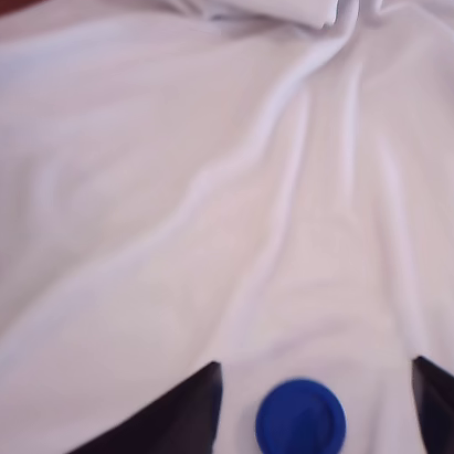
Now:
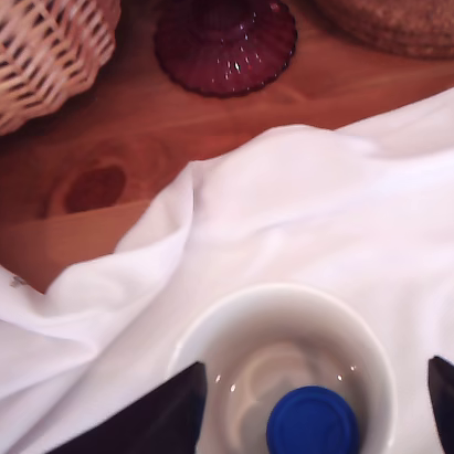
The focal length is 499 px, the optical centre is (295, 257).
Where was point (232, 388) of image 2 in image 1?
out of view
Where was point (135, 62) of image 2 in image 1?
out of view
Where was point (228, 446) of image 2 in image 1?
out of view
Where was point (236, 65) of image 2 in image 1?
out of view
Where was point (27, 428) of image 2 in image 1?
out of view
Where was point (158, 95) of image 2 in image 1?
out of view
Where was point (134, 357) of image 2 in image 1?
out of view
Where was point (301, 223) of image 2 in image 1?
out of view
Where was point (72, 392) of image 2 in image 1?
out of view
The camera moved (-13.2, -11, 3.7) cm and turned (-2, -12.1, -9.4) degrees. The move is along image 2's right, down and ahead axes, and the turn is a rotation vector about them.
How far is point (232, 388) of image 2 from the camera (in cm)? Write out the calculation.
Same point in image 1: out of view, so can't triangulate
Estimated depth ≈ 25.0 cm
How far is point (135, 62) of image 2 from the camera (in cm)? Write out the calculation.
Same point in image 1: out of view, so can't triangulate
Estimated depth ≈ 34.5 cm
